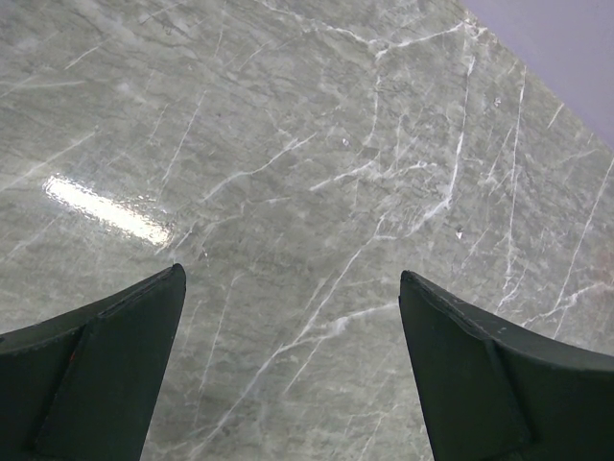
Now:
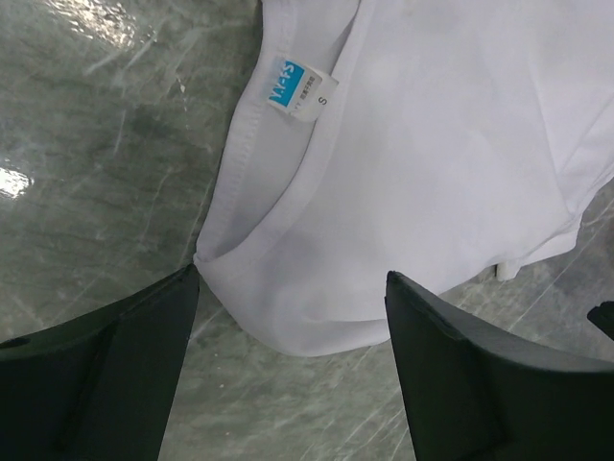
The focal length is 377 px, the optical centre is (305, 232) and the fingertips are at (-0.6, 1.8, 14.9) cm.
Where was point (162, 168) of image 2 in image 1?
[195, 301]
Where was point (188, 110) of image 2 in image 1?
[209, 266]
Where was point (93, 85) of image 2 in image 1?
[159, 259]
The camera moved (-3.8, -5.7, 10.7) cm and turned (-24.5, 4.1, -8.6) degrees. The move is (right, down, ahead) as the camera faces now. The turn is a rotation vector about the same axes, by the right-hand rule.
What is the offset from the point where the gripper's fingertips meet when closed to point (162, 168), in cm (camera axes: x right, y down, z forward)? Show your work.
In image 1: (195, 301)
Lens distortion: small
Without the rotation = (195, 301) rotated by (24.5, -4.1, 8.6) degrees = (165, 117)
Shift in y = 117 - 168 = -51 px
Pixels from centre = 117 - 232 = -115 px
Depth = (focal length * move down - pixels from centre * move ahead) / shift = (377 * (-5.7) - (-115) * 10.7) / (-51) = (-2148.9 - (-1230.5)) / (-51) = -918.4 / (-51) = 18.0 cm
Right of the camera = (x - centre x) * depth / focal length = (162 - 305) * 18.0 / 377 = -6.8 cm
Down from the camera = (y - centre y) * depth / focal length = (168 - 232) * 18.0 / 377 = -3.1 cm
Offset = (right, down, depth) - fingertips = (-6.8, -3.1, 18.0) - (-0.6, 1.8, 14.9) = (-6.2, -4.9, 3.1) cm
Between the fingers? no
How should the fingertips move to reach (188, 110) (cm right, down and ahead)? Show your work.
In image 1: (209, 266)
Lens distortion: small
Without the rotation = (209, 266) rotated by (24.5, -4.1, 8.6) degrees = (181, 80)
Shift in y = 80 - 110 = -30 px
Pixels from centre = 80 - 232 = -152 px
Depth = (focal length * move down - pixels from centre * move ahead) / shift = (377 * (-5.7) - (-152) * 10.7) / (-30) = (-2148.9 - (-1626.4)) / (-30) = -522.5 / (-30) = 17.4 cm
Right of the camera = (x - centre x) * depth / focal length = (188 - 305) * 17.4 / 377 = -5.4 cm
Down from the camera = (y - centre y) * depth / focal length = (110 - 232) * 17.4 / 377 = -5.6 cm
Offset = (right, down, depth) - fingertips = (-5.4, -5.6, 17.4) - (-0.6, 1.8, 14.9) = (-4.8, -7.4, 2.5) cm
Between the fingers? no
